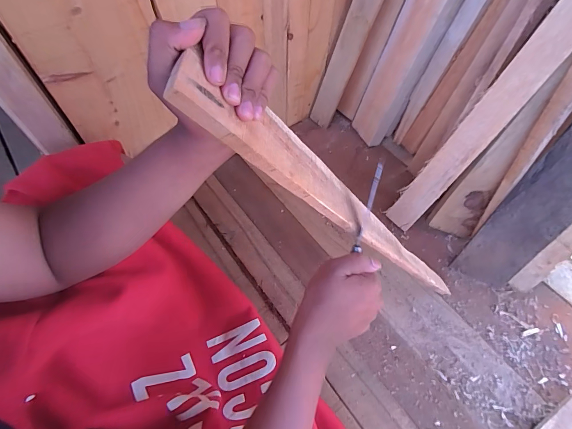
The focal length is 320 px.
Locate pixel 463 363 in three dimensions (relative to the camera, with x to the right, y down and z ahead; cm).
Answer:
(30.9, 25.9, 55.8)

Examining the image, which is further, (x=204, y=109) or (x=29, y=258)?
(x=29, y=258)

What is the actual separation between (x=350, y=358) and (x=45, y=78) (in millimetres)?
620

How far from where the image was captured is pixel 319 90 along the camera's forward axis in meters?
0.805

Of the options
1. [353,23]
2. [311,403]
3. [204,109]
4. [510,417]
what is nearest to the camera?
[204,109]

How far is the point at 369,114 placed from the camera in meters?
0.803

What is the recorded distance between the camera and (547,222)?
1.671 ft

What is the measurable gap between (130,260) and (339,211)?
0.273 metres

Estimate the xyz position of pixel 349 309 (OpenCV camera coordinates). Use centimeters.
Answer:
(7.1, 10.6, 35.6)

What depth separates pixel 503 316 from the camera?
0.600 meters

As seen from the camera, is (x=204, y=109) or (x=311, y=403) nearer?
(x=204, y=109)

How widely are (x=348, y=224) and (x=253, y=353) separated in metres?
0.253

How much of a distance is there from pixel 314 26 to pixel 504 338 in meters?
0.705

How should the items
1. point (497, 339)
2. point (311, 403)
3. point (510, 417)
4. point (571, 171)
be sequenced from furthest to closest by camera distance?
point (497, 339), point (510, 417), point (571, 171), point (311, 403)

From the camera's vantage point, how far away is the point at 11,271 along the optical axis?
0.325 metres

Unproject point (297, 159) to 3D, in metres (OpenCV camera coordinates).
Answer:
(0.011, -0.053, 0.309)

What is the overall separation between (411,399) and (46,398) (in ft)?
1.654

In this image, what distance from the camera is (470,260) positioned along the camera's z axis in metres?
0.612

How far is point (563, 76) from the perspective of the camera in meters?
0.458

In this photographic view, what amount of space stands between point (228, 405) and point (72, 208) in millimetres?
329

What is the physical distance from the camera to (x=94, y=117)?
0.513 metres

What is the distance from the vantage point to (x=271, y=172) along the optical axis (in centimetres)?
28.2

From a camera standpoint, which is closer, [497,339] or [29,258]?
[29,258]
